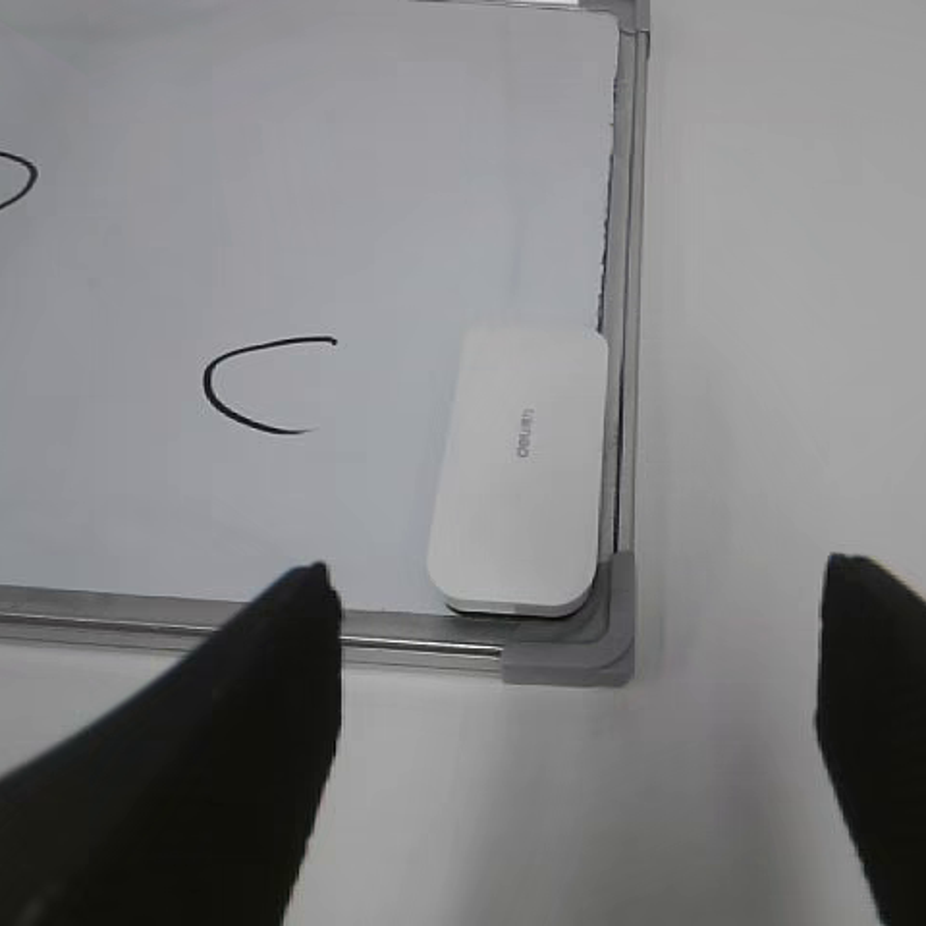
Q: How far forward along the approach axis does the white eraser sit relative to the gripper's fingertips? In millimetres, please. Tell me briefly.
A: Close to 213 mm.
Q: side-to-side offset of the white eraser from fingertips
In millimetres, please. Tell me briefly.
A: From here, 20 mm left.
